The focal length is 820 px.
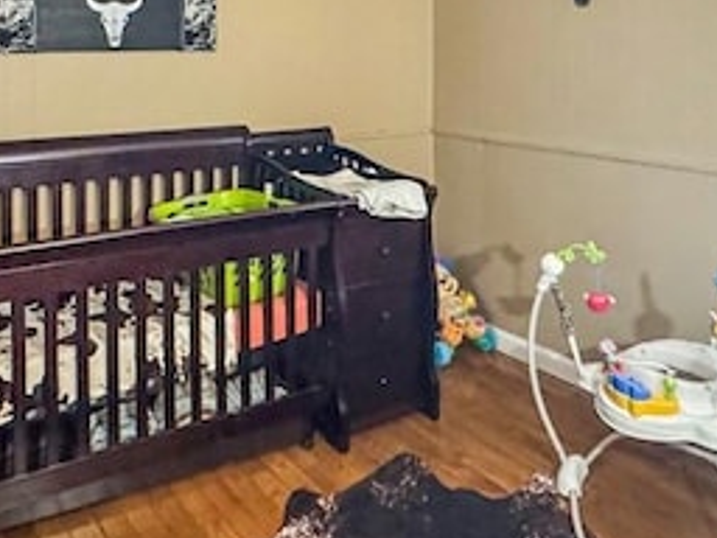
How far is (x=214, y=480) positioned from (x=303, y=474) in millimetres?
301

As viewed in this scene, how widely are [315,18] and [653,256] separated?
1.81 m

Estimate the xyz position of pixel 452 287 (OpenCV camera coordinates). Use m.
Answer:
(0.43, 0.07, 3.79)

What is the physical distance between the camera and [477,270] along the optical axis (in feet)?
13.5

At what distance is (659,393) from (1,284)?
1.85 meters

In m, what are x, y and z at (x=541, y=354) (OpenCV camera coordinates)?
(0.83, 0.37, 3.76)

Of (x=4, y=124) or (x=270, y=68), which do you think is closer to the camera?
(x=4, y=124)

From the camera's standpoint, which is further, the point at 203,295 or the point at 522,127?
the point at 522,127

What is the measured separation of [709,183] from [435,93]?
1.63 m

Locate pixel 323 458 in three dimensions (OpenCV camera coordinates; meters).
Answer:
(-0.12, 0.66, 2.98)

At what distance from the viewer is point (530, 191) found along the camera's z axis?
3.68 m

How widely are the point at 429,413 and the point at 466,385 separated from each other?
0.35 m

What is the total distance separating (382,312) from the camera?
3.13 meters

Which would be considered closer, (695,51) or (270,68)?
(695,51)

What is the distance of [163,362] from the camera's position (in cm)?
263

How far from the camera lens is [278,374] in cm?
304

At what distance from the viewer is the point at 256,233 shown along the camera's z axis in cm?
273

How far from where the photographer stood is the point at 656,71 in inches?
119

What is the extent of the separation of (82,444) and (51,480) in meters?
0.13

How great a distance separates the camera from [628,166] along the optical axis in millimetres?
3189

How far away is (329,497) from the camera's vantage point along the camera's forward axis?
271 centimetres
